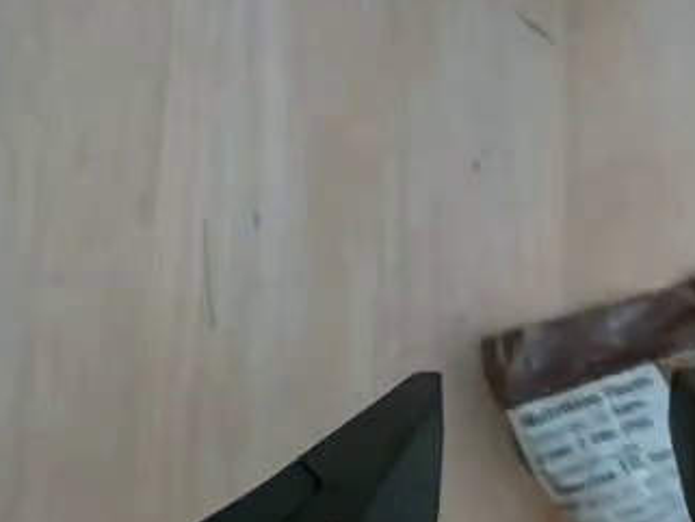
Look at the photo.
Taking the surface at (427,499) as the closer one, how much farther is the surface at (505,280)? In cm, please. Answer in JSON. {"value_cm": 7.6}
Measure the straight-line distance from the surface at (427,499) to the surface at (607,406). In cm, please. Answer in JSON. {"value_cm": 8.0}
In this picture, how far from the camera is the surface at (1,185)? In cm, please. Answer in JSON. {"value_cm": 15.0}
